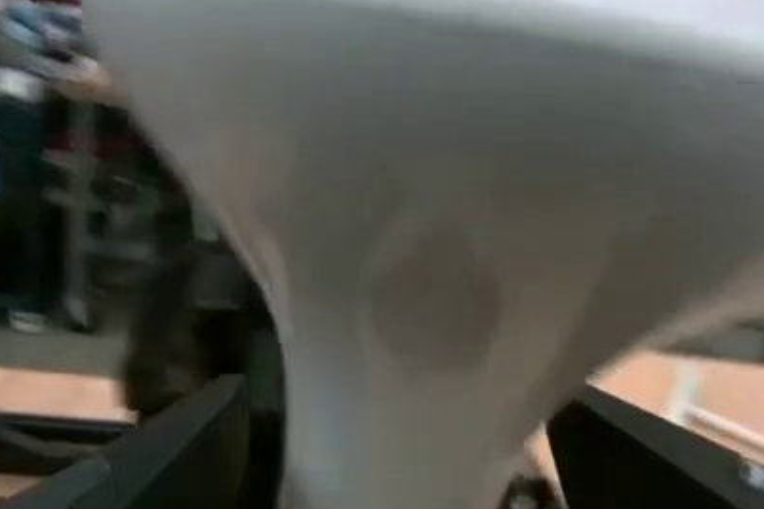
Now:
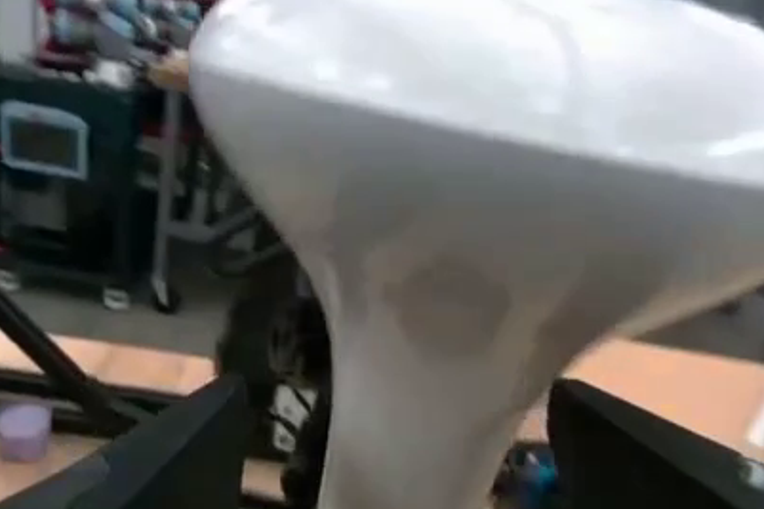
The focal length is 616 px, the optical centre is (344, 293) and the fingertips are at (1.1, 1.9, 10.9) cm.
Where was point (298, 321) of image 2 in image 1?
[198, 335]
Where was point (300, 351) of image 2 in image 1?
[200, 370]
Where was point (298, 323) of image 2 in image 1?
[198, 337]
